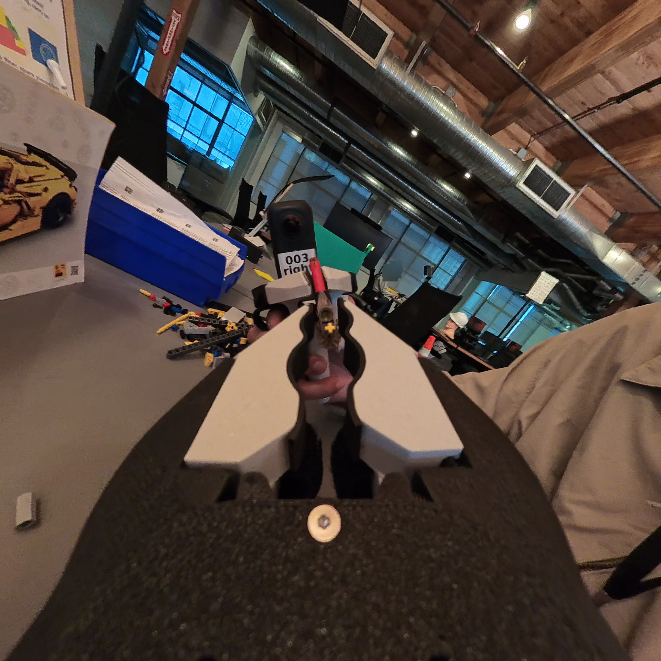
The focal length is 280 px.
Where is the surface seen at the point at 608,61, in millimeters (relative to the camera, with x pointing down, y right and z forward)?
(-2026, 2093, 2085)

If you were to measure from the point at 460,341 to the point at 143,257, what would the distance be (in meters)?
3.587

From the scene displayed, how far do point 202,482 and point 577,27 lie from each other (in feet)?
13.011

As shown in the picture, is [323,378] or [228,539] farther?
[323,378]

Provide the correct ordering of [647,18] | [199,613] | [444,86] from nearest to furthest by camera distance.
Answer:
[199,613], [647,18], [444,86]

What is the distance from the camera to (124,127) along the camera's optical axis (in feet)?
3.553

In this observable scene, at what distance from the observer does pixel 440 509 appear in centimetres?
5.2

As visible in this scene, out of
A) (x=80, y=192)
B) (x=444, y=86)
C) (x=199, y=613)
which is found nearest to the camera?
(x=199, y=613)

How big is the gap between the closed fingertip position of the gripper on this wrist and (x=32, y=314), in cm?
30.9

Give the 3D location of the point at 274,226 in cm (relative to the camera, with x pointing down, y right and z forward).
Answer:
(-10.3, -5.5, 27.4)

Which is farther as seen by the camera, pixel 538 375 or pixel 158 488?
pixel 538 375

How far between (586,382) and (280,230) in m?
0.408

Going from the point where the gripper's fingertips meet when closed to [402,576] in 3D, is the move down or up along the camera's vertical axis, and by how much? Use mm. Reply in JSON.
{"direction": "down", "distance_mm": 53}

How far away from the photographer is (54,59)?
0.285 m

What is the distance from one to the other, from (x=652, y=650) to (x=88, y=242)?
2.390 ft

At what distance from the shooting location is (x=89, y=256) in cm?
42.1

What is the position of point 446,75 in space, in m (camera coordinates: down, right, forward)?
(-3.045, 1.382, 3.317)

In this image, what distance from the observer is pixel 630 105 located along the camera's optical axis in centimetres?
259.0

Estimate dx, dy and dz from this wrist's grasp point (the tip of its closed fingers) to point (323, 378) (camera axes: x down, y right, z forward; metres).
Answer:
(0.060, -0.007, 0.109)

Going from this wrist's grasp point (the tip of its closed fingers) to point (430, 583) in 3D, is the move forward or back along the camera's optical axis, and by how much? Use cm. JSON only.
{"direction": "back", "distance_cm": 11.0}

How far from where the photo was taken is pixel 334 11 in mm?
586

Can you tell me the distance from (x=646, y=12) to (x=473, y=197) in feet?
9.933

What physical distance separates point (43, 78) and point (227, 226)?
126.2 centimetres

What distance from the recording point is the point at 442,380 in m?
0.086

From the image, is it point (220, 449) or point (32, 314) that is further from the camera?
point (32, 314)

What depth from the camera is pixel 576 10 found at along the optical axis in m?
2.206

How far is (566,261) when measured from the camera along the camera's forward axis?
464.6 cm
